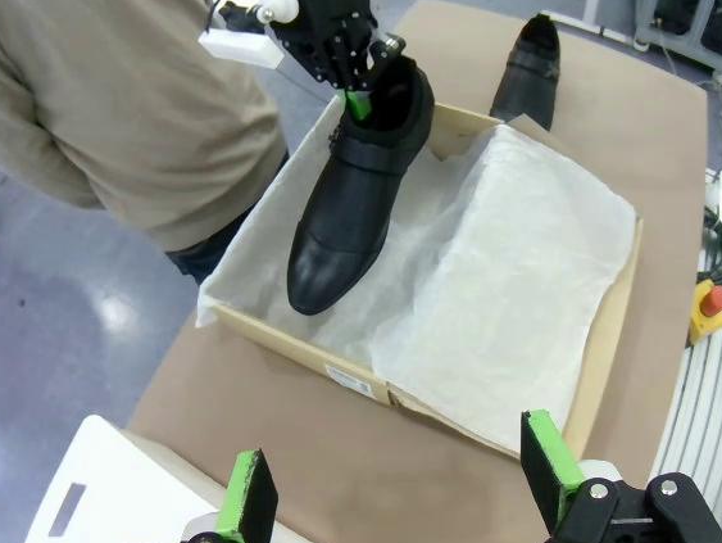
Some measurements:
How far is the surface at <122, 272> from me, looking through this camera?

About 1700 mm.

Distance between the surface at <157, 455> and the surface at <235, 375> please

They're about 149 mm apart.

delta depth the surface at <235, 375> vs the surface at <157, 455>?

That's about 129 mm.

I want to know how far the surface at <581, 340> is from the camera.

Somewhere near 409 mm.

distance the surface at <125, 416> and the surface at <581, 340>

The distance is about 1550 mm.

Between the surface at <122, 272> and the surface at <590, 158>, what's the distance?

Close to 1699 mm.

